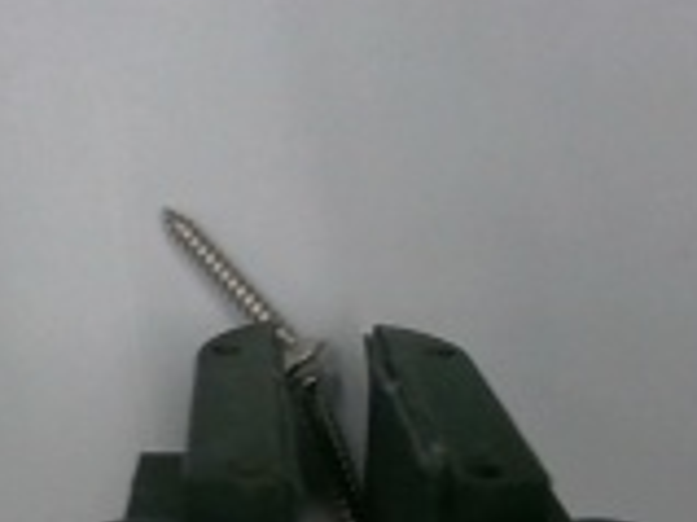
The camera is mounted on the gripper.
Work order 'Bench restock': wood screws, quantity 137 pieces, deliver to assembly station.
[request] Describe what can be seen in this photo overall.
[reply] Two dark gripper fingers reach in from the bottom of the view over a plain, light grey surface. Metal screws lie by the fingers, one pointing up and to the left and another partly hidden in the gap between them. The picture is a little blurry and the rest of the surface is empty.
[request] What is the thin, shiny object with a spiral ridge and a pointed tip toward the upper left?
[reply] A metal screw
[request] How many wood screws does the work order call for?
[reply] 137 pieces
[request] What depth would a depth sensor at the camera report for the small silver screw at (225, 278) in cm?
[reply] Roughly 11.2 centimeters.
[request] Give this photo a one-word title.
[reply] Fastening
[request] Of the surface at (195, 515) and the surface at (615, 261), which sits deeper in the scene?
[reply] The surface at (615, 261).
